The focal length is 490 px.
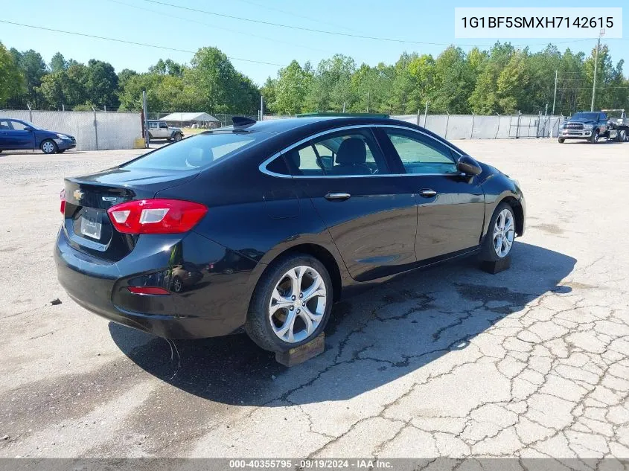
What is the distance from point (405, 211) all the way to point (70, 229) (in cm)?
247

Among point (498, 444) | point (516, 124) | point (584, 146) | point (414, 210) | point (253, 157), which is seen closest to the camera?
point (498, 444)

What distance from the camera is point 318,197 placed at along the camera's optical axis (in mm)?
3318

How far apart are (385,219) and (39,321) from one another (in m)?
2.91

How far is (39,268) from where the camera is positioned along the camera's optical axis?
526 cm

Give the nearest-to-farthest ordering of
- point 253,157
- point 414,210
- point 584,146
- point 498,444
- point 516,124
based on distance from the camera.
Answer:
point 498,444 < point 253,157 < point 414,210 < point 584,146 < point 516,124

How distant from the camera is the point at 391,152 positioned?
4.03 metres

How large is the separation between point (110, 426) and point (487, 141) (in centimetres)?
4024

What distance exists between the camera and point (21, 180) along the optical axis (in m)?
11.9

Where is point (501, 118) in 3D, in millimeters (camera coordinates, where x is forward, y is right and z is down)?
(46062, 17666, -11050)

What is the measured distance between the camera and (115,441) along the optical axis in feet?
8.32

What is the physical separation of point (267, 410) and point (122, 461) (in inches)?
31.3

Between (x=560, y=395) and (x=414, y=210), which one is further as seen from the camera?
(x=414, y=210)

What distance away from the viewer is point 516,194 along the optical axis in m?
5.30

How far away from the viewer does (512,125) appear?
47281mm

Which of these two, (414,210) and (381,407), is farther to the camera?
(414,210)

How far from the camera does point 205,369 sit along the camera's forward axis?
325 centimetres

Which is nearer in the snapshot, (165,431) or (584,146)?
(165,431)

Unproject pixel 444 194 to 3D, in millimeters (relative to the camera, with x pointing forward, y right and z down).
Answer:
(4312, 1153, -362)

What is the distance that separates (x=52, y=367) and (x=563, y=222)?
7479mm

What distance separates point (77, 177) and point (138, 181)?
67cm

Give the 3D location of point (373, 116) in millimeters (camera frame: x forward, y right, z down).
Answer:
(4184, 505, -1023)

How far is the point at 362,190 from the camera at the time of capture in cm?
364
